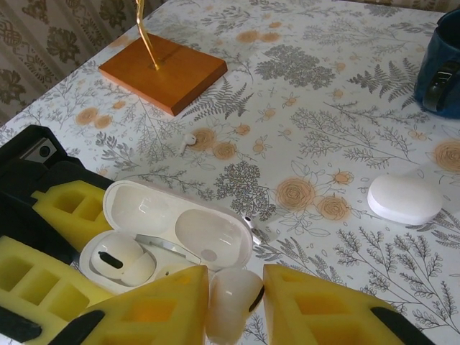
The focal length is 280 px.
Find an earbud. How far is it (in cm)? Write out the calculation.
Location: (231, 302)
Endpoints: (209, 303), (254, 309)
Span in pixels = sqrt((254 - 209)**2 + (309 - 303)**2) = 45 px
True span ~ 1.4 cm
Depth = focal length * true span / span in pixels = 280 * 1.4 / 45 = 8.7 cm
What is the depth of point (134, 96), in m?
0.461
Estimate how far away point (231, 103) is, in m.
0.405
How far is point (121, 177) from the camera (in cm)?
36.6
